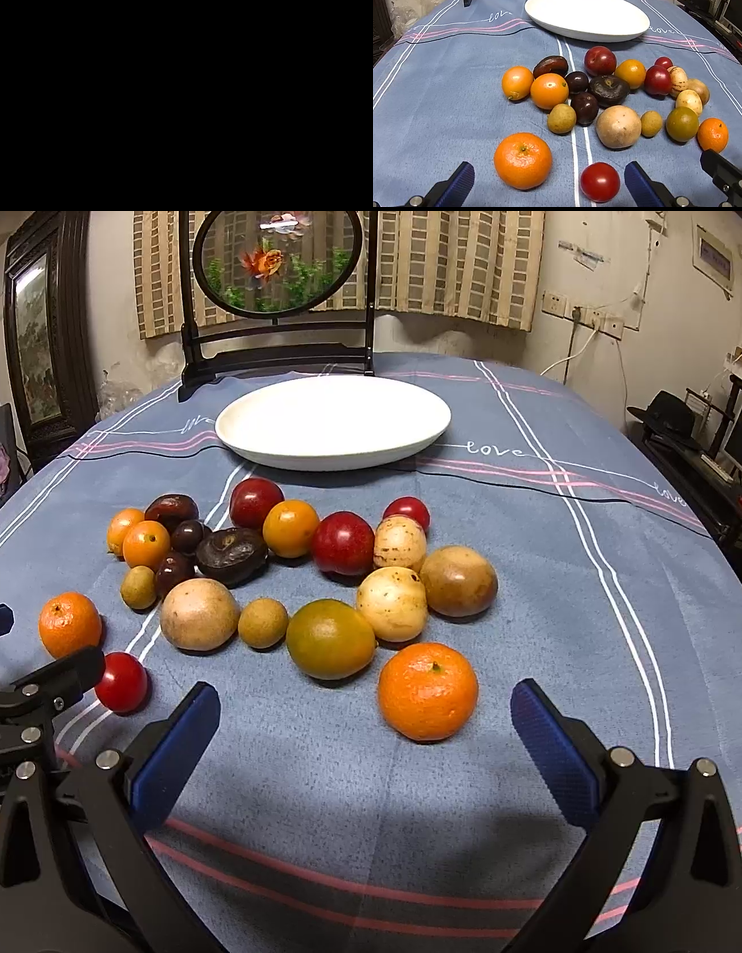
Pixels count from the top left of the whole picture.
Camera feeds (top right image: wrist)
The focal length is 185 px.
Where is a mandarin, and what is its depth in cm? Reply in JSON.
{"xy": [522, 160], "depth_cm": 12.5}
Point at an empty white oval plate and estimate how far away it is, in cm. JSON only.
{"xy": [587, 13], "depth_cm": 36.4}
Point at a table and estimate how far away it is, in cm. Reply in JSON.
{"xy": [398, 129], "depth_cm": 17.6}
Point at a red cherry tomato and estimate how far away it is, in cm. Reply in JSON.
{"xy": [599, 182], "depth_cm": 12.3}
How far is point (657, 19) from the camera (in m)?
0.376
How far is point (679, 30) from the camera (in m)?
0.350
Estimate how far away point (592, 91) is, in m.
0.192
